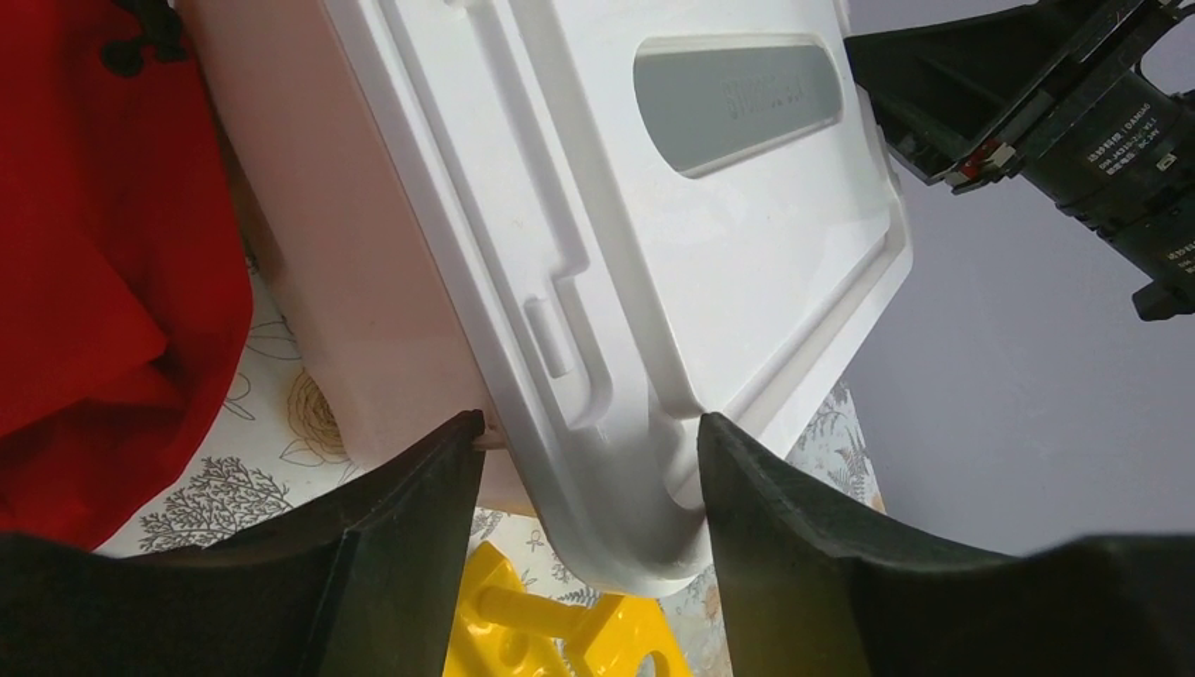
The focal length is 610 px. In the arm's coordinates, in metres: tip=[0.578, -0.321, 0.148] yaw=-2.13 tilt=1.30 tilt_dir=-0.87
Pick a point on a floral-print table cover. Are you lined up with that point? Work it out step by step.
Floral-print table cover: pixel (271, 461)
Spot straight below the gripper: (591, 421)
Error right in the picture ≈ -0.023 m
Error up in the picture ≈ -0.004 m
Picture right, in the arm's axes = (cos(yaw), sin(yaw)) = (cos(-2.13), sin(-2.13)) = (-0.531, -0.848)
Picture up, in the arm's axes = (-sin(yaw), cos(yaw)) = (0.848, -0.531)
Move = error right * picture right + error up * picture up = -0.023 * (-0.531, -0.848) + (-0.004) * (0.848, -0.531) = (0.009, 0.022) m
New position = tip + move = (0.578, -0.321) + (0.009, 0.022) = (0.587, -0.299) m
Length of the move = sqrt(0.009^2 + 0.022^2) = 0.024 m
Lined up (within 0.02 m)? 0.024 >= 0.02, so no
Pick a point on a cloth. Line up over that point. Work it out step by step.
Cloth: pixel (126, 299)
Spot straight below the gripper: (591, 421)
Error right in the picture ≈ -0.082 m
Error up in the picture ≈ 0.033 m
Picture right, in the arm's axes = (cos(yaw), sin(yaw)) = (cos(-2.13), sin(-2.13)) = (-0.531, -0.848)
Picture up, in the arm's axes = (-sin(yaw), cos(yaw)) = (0.848, -0.531)
Move = error right * picture right + error up * picture up = -0.082 * (-0.531, -0.848) + 0.033 * (0.848, -0.531) = (0.072, 0.052) m
New position = tip + move = (0.578, -0.321) + (0.072, 0.052) = (0.650, -0.269) m
Length of the move = sqrt(0.072^2 + 0.052^2) = 0.089 m
Lined up before the move (within 0.02 m)? 0.089 >= 0.02, so no
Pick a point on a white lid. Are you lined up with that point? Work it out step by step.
White lid: pixel (670, 295)
Spot straight below the gripper: (591, 421)
Error right in the picture ≈ 0.007 m
Error up in the picture ≈ 0.030 m
Picture right, in the arm's axes = (cos(yaw), sin(yaw)) = (cos(-2.13), sin(-2.13)) = (-0.531, -0.848)
Picture up, in the arm's axes = (-sin(yaw), cos(yaw)) = (0.848, -0.531)
Move = error right * picture right + error up * picture up = 0.007 * (-0.531, -0.848) + 0.030 * (0.848, -0.531) = (0.022, -0.022) m
New position = tip + move = (0.578, -0.321) + (0.022, -0.022) = (0.600, -0.343) m
Length of the move = sqrt(0.022^2 + (-0.022)^2) = 0.031 m
Lined up (within 0.02 m)? 0.031 >= 0.02, so no
